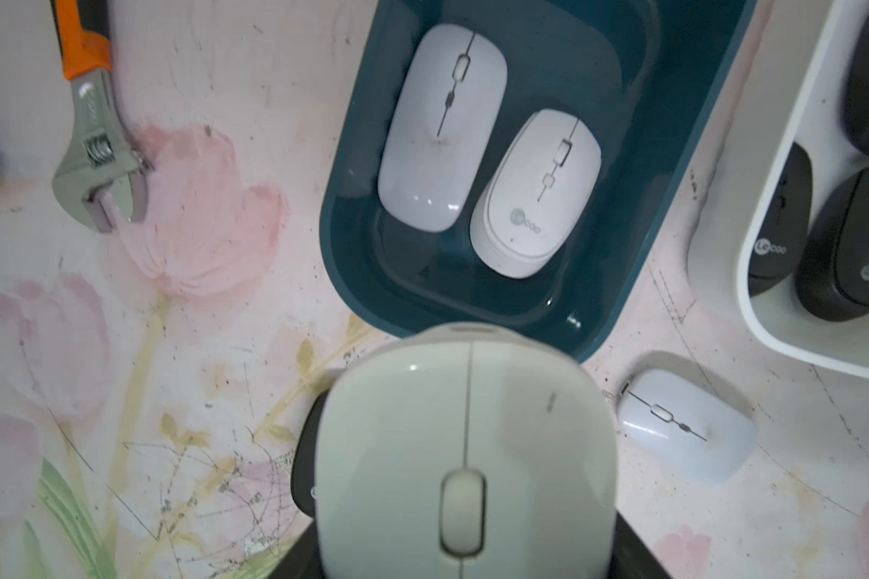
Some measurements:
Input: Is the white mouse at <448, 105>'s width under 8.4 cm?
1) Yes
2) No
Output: 1)
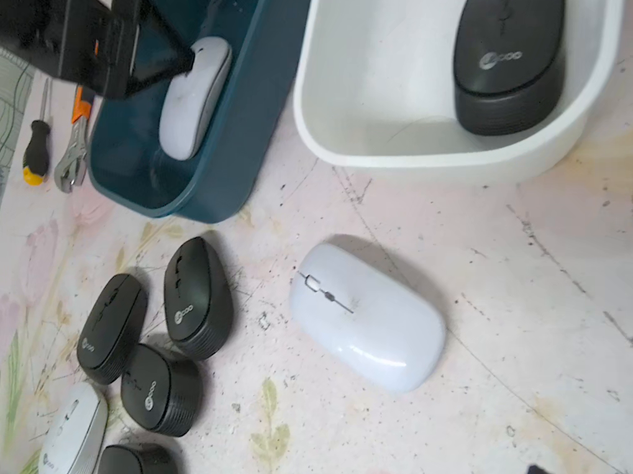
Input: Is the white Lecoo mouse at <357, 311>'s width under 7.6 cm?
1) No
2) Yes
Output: 2)
